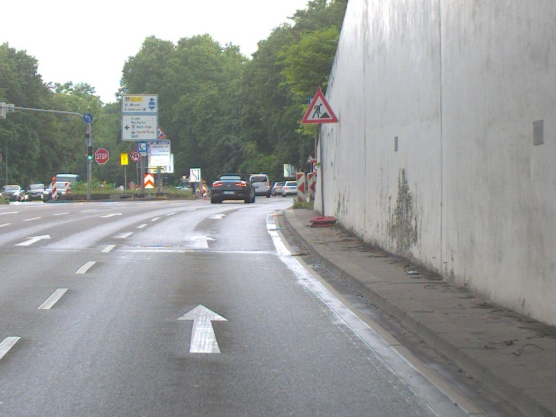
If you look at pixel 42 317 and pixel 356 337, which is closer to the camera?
pixel 356 337

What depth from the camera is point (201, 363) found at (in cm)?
1352

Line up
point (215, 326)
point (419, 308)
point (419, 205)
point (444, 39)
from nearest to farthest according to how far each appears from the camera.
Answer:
point (215, 326) → point (419, 308) → point (444, 39) → point (419, 205)

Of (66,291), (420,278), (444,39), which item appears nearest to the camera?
(66,291)

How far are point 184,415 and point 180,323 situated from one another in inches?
230

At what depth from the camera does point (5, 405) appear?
1095 cm

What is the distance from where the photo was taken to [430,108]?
2427 centimetres

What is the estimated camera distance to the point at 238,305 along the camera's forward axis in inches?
746

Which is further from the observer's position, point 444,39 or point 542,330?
point 444,39

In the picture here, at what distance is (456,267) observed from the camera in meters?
21.4

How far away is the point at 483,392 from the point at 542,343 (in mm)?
2179

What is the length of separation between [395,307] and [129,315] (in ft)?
9.70

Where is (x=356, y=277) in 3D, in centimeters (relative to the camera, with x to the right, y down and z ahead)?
(99, 87, 2350)

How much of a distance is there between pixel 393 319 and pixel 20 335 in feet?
13.4

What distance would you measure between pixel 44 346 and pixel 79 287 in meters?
6.57

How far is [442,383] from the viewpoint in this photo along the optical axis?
1264 cm

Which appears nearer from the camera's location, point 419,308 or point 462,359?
point 462,359

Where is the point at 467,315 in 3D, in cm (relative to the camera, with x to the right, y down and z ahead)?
(171, 96, 1676)

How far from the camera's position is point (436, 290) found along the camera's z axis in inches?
774

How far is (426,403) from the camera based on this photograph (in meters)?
11.7

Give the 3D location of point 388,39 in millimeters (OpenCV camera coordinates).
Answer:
(1816, -2752, 30307)

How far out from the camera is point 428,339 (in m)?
15.7

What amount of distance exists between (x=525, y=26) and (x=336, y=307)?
3.72 metres
